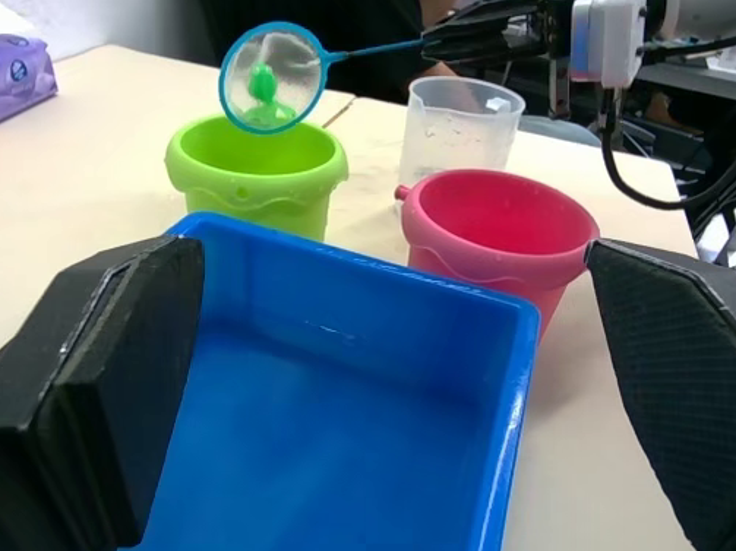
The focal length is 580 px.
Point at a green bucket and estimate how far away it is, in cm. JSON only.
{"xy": [275, 180], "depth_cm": 32.0}
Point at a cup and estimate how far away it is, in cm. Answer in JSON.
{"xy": [461, 124], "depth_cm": 39.6}
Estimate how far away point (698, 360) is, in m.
0.069
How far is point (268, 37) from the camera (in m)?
0.334
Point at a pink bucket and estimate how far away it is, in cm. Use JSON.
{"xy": [501, 231], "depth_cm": 36.5}
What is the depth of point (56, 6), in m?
0.714
